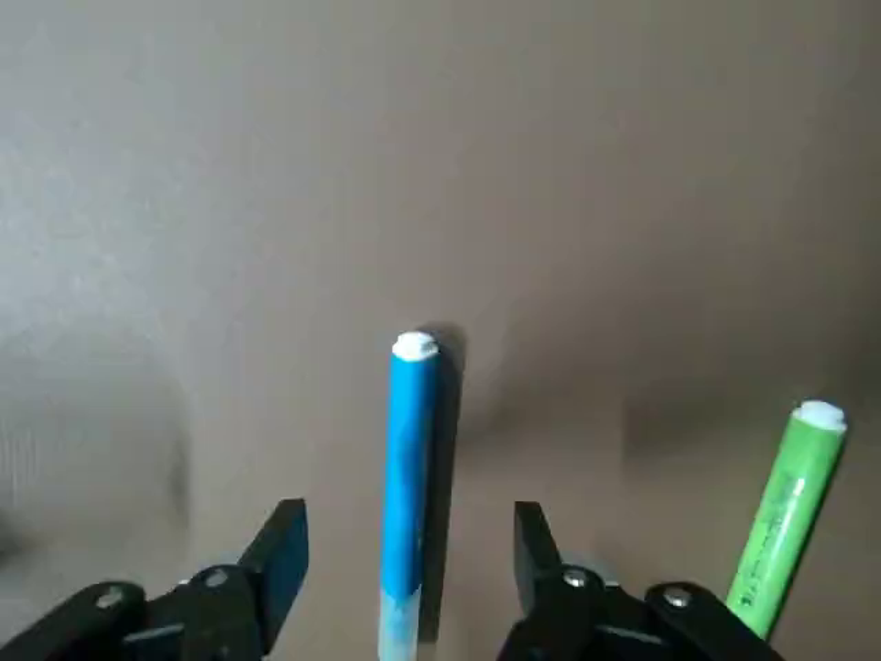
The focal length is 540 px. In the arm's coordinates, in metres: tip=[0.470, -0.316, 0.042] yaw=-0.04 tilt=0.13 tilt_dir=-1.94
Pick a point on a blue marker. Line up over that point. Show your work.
Blue marker: at (409, 475)
Where the gripper would land: (421, 472)
Gap right in the picture ~ -0.005 m
Gap up in the picture ~ -0.001 m
Picture right, in the arm's axes = (cos(yaw), sin(yaw)) = (cos(-0.04), sin(-0.04)) = (0.999, -0.040)
Picture up, in the arm's axes = (-sin(yaw), cos(yaw)) = (0.040, 0.999)
Move = gap right * picture right + gap up * picture up = -0.005 * (0.999, -0.040) + (-0.001) * (0.040, 0.999) = (-0.005, -0.001) m
Target = tip + move = (0.470, -0.316) + (-0.005, -0.001) = (0.465, -0.317) m
Distance to move = sqrt((-0.005)**2 + (-0.001)**2) = 0.005 m
Lined up before moving (within 0.02 m)? 0.005 < 0.02, so yes
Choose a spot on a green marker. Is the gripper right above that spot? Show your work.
Green marker: at (788, 517)
Where the gripper would land: (421, 472)
Gap right in the picture ~ 0.126 m
Gap up in the picture ~ -0.015 m
Picture right, in the arm's axes = (cos(yaw), sin(yaw)) = (cos(-0.04), sin(-0.04)) = (0.999, -0.040)
Picture up, in the arm's axes = (-sin(yaw), cos(yaw)) = (0.040, 0.999)
Move = gap right * picture right + gap up * picture up = 0.126 * (0.999, -0.040) + (-0.015) * (0.040, 0.999) = (0.125, -0.020) m
Target = tip + move = (0.470, -0.316) + (0.125, -0.020) = (0.595, -0.336) m
Distance to move = sqrt(0.125**2 + (-0.020)**2) = 0.127 m
Lined up (within 0.02 m)? 0.127 >= 0.02, so no
